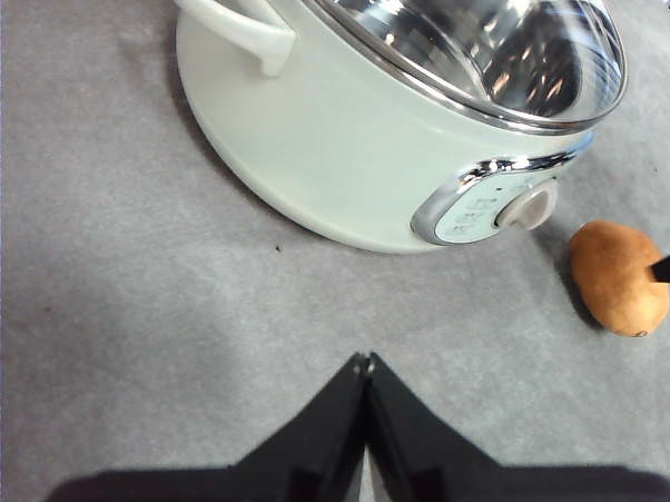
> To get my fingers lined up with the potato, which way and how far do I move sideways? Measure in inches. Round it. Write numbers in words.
Right seven inches.
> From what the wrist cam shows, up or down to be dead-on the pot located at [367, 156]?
Up.
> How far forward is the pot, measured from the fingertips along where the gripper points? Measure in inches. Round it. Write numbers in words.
Five inches.
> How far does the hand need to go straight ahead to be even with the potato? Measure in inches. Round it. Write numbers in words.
Nine inches.
